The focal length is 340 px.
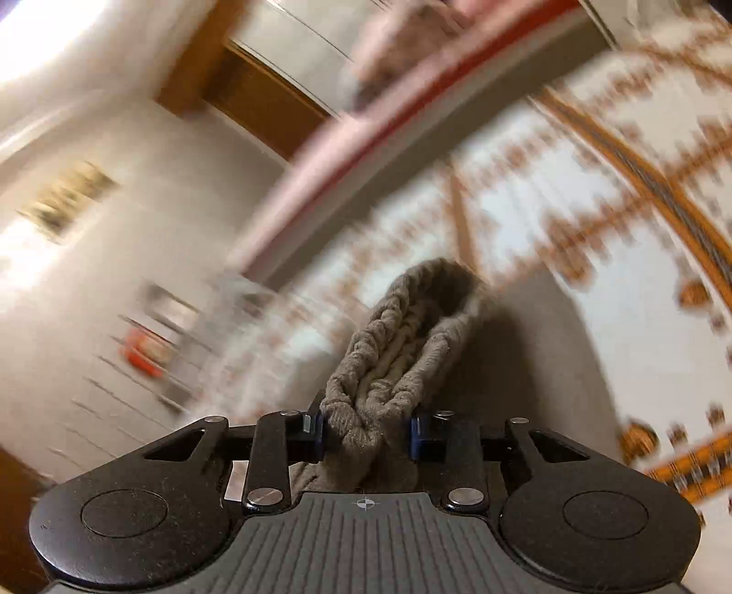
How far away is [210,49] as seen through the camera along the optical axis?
2645mm

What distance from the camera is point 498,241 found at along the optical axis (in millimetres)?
321

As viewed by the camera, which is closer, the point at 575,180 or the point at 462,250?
the point at 575,180

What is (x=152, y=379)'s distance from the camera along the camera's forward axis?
6.925 feet

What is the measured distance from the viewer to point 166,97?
3.071 m

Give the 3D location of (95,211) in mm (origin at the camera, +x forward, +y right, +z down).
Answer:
(2219, -2440, -948)

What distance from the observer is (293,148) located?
385.8 centimetres

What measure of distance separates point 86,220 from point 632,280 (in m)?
3.383

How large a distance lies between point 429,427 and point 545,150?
0.388 m

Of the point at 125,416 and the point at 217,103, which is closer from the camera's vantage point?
the point at 125,416

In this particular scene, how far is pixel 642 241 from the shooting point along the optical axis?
18.6 cm

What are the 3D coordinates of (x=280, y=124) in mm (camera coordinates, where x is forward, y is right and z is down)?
(3594, -1074, -2365)

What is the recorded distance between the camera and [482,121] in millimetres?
880

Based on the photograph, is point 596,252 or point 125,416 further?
point 125,416

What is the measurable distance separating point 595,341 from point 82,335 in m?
2.817

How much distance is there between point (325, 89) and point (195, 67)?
1666 mm

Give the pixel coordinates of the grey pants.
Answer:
[403,347]

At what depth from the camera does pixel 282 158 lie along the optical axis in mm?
4026
